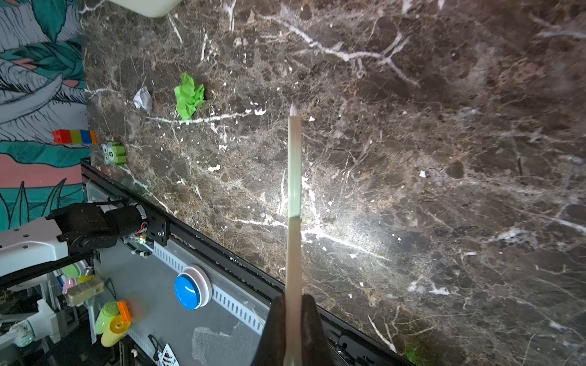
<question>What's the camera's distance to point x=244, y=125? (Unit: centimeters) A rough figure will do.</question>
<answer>About 33 centimeters from the camera.</answer>
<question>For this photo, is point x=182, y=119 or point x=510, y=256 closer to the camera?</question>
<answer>Point x=510, y=256 is in front.</answer>
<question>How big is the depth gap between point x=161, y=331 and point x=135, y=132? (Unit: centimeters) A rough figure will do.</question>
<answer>That's about 11 centimeters.</answer>
